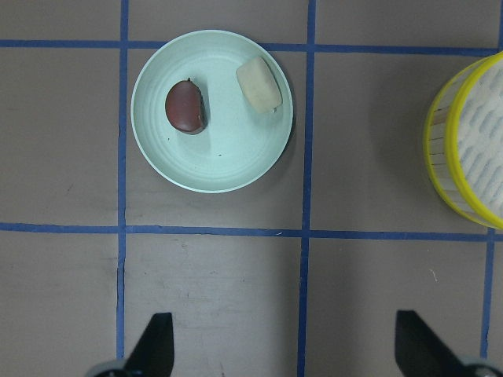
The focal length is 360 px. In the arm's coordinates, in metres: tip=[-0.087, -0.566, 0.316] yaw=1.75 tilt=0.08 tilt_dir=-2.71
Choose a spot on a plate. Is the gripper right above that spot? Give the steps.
Plate: pixel (241, 141)
Spot straight below the gripper: (268, 226)
Offset right in the picture ≈ -0.034 m
Offset up in the picture ≈ 0.112 m
Picture right, in the arm's axes = (cos(yaw), sin(yaw)) = (cos(1.75), sin(1.75)) = (-0.178, 0.984)
Picture up, in the arm's axes = (-sin(yaw), cos(yaw)) = (-0.984, -0.178)
Move = offset right * picture right + offset up * picture up = -0.034 * (-0.178, 0.984) + 0.112 * (-0.984, -0.178) = (-0.104, -0.053) m
New position = tip + move = (-0.087, -0.566) + (-0.104, -0.053) = (-0.191, -0.619) m
Length of the move = sqrt((-0.104)^2 + (-0.053)^2) = 0.117 m
Lined up (within 0.02 m)? 0.117 >= 0.02, so no
